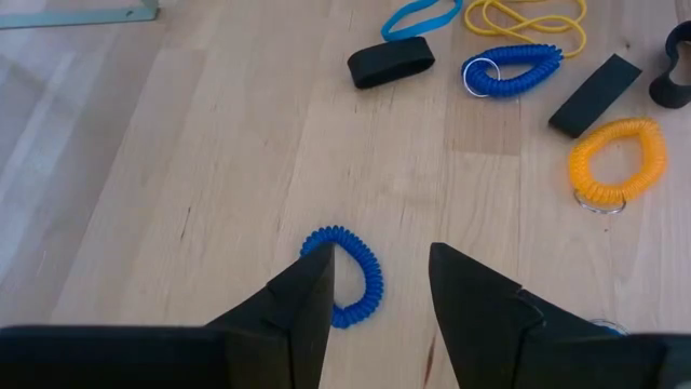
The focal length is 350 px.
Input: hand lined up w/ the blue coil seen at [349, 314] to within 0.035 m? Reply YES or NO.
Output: NO
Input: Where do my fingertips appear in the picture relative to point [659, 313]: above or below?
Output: above
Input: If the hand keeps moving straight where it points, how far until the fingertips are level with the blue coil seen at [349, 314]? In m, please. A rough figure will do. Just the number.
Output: 0.06
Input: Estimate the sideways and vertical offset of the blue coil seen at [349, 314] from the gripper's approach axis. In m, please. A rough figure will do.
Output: left by 0.01; down by 0.07
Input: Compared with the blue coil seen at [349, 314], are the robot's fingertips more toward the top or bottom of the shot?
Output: top
